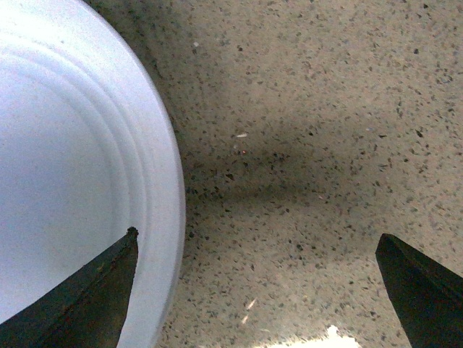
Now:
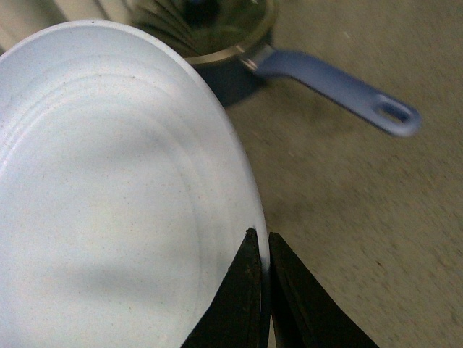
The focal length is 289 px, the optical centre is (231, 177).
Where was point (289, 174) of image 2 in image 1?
out of view
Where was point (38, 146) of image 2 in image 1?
out of view
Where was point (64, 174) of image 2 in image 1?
out of view
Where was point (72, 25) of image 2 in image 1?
out of view
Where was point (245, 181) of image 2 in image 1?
moved
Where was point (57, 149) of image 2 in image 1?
out of view
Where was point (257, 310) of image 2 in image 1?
on the gripper
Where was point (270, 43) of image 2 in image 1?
out of view
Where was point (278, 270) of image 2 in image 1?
on the gripper
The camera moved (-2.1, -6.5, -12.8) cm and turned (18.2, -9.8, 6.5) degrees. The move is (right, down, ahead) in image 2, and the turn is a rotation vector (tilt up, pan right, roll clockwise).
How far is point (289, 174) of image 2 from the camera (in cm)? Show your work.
Same point in image 1: out of view, so can't triangulate
Depth by eye ≈ 31.4 cm
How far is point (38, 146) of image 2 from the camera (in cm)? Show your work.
Same point in image 1: out of view, so can't triangulate
Depth by eye ≈ 16.6 cm
